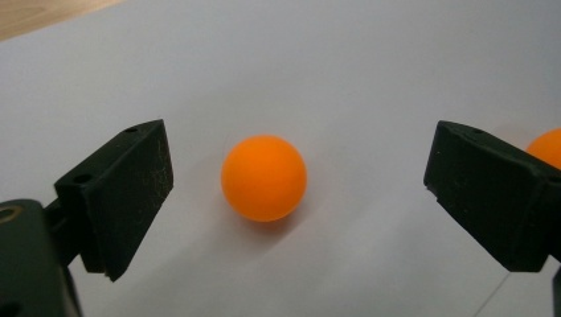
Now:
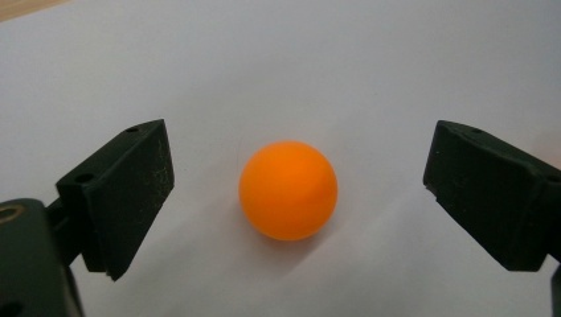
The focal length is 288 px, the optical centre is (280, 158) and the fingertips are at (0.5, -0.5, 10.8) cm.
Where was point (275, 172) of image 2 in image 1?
[252, 162]
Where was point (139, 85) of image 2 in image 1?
[136, 91]
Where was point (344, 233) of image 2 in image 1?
[319, 217]
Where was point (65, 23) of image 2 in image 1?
[67, 37]
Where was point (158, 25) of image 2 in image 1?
[153, 38]
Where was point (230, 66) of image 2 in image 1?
[221, 73]
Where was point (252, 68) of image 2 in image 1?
[241, 74]
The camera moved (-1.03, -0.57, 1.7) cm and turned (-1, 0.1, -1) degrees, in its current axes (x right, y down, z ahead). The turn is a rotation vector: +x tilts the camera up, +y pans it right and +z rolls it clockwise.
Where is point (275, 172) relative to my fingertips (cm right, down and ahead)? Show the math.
In image 1: (252, 162)
Lens distortion: small
With the camera's turn undone = (252, 162) rotated by (1, -0.1, 1) degrees = (251, 156)
Parallax in x = 251 − 275 = -24 px
Pixels from centre = 251 − 280 = -29 px
Depth = (focal length × move right − pixels from centre × move ahead) ÷ parallax = (288 × (-1.03) − (-29) × 1.7) ÷ (-24) = (-296.64 − (-49.3)) ÷ (-24) = -247.34 ÷ (-24) = 10.3 cm
Right of the camera = (x − centre x) × depth ÷ focal length = (275 − 280) × 10.3 ÷ 288 = -0.2 cm
Down from the camera = (y − centre y) × depth ÷ focal length = (172 − 158) × 10.3 ÷ 288 = 0.5 cm
Offset = (right, down, depth) − fingertips = (-0.2, 0.5, 10.3) − (0.5, -0.5, 10.8) = (-0.7, 1.0, -0.5) cm
Between the fingers? yes
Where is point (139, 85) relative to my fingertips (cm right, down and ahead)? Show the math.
In image 1: (136, 91)
Lens distortion: small
With the camera's turn undone = (136, 91) rotated by (1, -0.1, 1) degrees = (136, 83)
Parallax in x = 136 − 139 = -3 px, too small to triangulate
Depth ≈ 16.1 cm
Right of the camera = (x − centre x) × depth ÷ focal length = (139 − 280) × 16.1 ÷ 288 = -7.9 cm
Down from the camera = (y − centre y) × depth ÷ focal length = (85 − 158) × 16.1 ÷ 288 = -4.1 cm
Offset = (right, down, depth) − fingertips = (-7.9, -4.1, 16.1) − (0.5, -0.5, 10.8) = (-8.4, -3.6, 5.3) cm
Between the fingers? no
